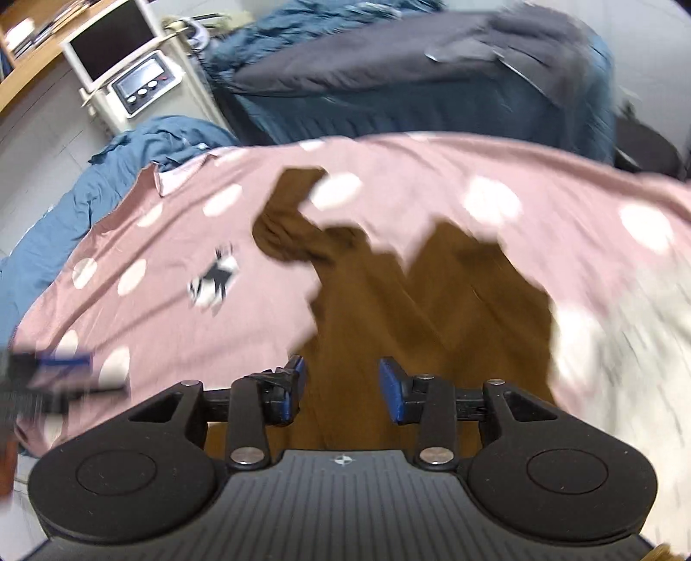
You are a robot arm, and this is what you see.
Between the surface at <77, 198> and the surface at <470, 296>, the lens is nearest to the surface at <470, 296>.
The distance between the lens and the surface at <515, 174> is 35.0 cm.
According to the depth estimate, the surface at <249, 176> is 51.5 cm from the camera.
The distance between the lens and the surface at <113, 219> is 54.3 cm.
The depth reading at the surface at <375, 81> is 77.3 cm.
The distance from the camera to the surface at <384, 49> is 73.2 cm.
